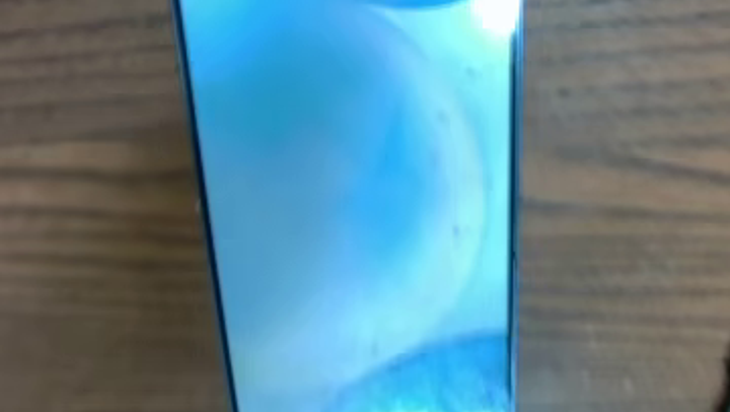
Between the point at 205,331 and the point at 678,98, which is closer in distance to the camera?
the point at 678,98

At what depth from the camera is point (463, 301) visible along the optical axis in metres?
0.16

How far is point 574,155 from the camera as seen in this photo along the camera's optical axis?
0.16 m

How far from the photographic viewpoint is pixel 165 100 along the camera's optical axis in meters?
0.17

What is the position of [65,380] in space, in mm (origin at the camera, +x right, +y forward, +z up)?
(-80, 187, -48)

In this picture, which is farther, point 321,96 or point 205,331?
point 205,331

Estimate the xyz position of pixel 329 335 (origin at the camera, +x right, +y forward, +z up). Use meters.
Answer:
(-0.009, 0.169, -0.033)

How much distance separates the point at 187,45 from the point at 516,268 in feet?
0.30

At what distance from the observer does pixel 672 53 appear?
15.4cm

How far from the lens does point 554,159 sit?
6.42 inches

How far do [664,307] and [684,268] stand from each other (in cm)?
1.2

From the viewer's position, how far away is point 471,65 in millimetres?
149

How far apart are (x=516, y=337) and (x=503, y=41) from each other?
0.07m

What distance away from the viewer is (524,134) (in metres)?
0.16

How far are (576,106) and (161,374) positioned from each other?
5.15 inches

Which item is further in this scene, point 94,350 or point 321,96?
point 94,350

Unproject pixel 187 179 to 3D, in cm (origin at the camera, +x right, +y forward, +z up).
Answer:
(-4.3, 17.0, 0.6)

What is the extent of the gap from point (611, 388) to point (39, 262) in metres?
0.16

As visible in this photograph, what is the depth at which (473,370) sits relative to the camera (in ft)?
0.55

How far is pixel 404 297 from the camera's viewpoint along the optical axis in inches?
6.47

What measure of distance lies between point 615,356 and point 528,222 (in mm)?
48
